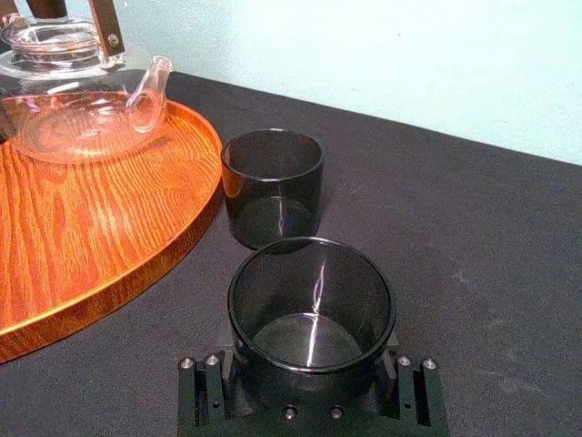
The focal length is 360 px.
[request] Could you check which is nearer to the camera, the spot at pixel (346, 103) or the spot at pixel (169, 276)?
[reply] The spot at pixel (169, 276).
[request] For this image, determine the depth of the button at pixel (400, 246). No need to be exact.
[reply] No button in this image.
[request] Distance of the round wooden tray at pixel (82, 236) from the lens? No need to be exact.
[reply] 24 cm.
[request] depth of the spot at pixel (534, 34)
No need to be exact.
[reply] 31 cm.
